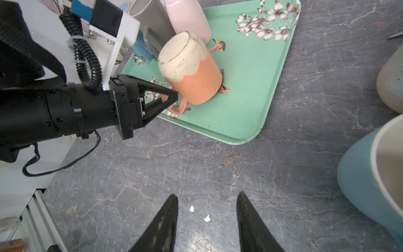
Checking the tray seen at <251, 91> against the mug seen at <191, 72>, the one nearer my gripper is the mug.
